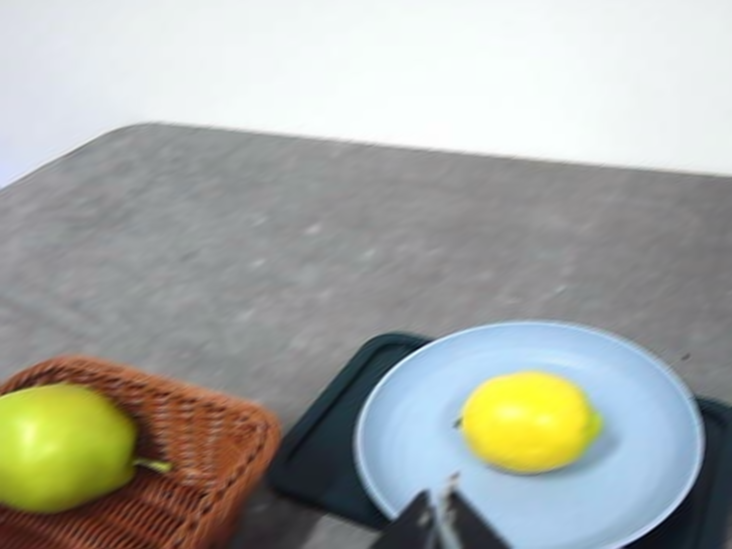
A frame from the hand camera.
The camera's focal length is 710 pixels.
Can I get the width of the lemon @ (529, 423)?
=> About 0.080 metres.
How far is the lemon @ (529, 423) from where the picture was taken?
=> Its depth is about 0.385 metres.
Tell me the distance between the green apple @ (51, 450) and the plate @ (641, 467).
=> approx 0.326 metres
